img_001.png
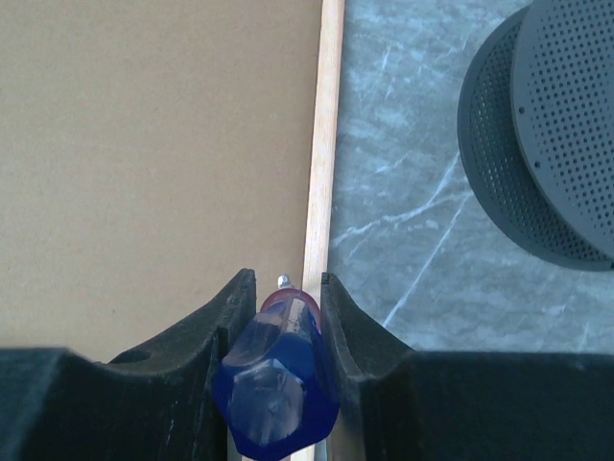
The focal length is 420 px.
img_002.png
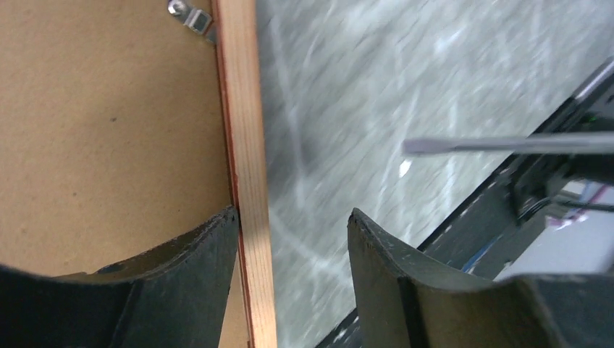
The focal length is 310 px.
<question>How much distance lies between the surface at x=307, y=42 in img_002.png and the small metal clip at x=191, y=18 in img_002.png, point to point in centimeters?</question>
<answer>5.6 cm</answer>
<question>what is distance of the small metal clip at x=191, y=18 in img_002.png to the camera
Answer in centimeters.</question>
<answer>12.2 cm</answer>
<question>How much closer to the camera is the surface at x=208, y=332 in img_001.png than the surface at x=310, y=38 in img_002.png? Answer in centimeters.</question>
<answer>6.6 cm</answer>
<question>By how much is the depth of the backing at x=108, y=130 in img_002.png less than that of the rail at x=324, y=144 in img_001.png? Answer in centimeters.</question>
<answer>13.5 cm</answer>
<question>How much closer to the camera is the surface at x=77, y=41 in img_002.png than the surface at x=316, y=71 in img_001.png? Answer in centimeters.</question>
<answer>15.6 cm</answer>
